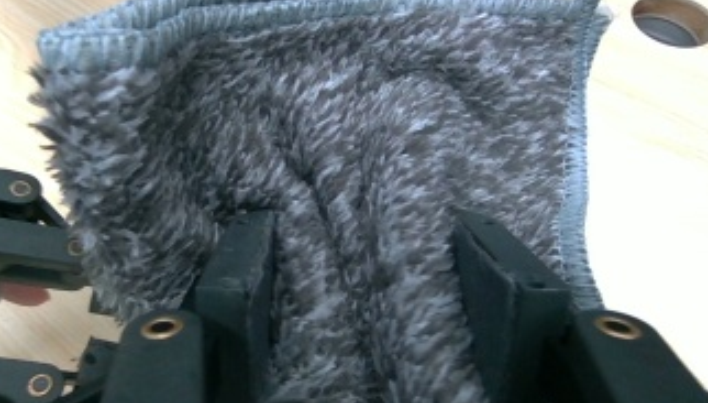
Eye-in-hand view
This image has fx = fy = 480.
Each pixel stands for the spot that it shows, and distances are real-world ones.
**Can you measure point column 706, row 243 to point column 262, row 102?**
23.9 centimetres

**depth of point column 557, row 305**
7.5 centimetres

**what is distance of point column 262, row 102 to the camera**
10.6 centimetres

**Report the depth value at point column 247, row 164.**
10.4 centimetres

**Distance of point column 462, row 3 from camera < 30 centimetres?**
Yes

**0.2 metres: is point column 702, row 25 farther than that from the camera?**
Yes

